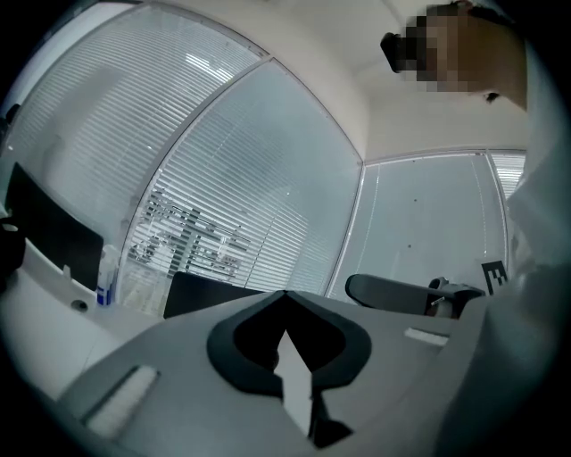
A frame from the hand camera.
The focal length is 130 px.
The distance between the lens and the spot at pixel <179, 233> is 17 inches.
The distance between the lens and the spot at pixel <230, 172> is 21 inches.
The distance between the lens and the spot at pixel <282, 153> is 26 inches.
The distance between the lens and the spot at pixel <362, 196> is 43 inches.
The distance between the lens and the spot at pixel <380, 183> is 40 inches.
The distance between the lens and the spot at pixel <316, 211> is 33 inches.
